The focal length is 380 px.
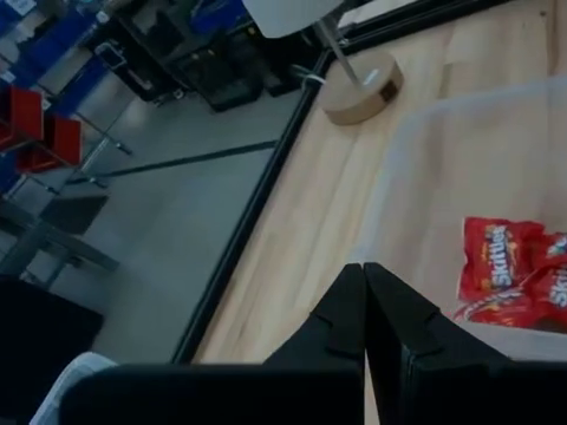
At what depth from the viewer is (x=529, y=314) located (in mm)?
268

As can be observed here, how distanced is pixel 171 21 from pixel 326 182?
3.286 meters

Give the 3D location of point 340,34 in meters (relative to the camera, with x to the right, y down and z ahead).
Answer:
(0.117, -0.361, 0.769)

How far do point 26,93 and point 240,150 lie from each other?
204.5 centimetres

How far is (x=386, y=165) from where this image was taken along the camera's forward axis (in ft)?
1.646

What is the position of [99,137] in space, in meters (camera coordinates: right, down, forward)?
(-1.822, -0.750, 4.010)

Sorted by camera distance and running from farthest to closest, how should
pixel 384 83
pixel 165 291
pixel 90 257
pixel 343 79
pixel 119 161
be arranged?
pixel 119 161, pixel 90 257, pixel 165 291, pixel 343 79, pixel 384 83

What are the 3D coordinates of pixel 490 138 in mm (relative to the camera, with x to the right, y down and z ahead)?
(243, -87, 425)

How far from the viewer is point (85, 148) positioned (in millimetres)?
3910

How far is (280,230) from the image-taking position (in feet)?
1.816

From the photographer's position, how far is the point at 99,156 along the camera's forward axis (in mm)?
4067

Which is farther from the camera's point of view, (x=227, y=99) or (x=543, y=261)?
(x=227, y=99)

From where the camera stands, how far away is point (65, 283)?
9.655 feet

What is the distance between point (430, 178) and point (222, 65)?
268.6 cm

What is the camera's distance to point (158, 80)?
3.813 metres

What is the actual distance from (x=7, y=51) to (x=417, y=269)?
15.302 feet

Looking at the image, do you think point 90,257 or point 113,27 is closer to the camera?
point 90,257

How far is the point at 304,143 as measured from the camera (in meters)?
0.651

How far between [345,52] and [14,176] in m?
4.157

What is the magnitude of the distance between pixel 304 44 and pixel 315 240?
7.386ft

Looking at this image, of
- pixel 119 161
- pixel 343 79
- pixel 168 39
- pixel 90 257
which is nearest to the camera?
pixel 343 79

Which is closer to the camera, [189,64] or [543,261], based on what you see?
[543,261]

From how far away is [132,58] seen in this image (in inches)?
145.43
